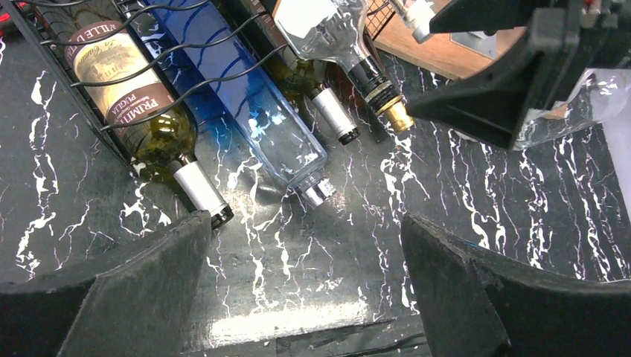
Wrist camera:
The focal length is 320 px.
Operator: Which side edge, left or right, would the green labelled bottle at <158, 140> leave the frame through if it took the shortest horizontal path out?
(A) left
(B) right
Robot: (A) left
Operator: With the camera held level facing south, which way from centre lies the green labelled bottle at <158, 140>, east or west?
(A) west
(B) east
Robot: (B) east
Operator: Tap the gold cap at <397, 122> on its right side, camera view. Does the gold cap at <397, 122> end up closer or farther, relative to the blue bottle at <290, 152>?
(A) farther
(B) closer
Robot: (B) closer
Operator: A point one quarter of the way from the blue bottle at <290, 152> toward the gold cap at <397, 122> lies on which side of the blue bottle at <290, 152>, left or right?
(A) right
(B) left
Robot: (A) right
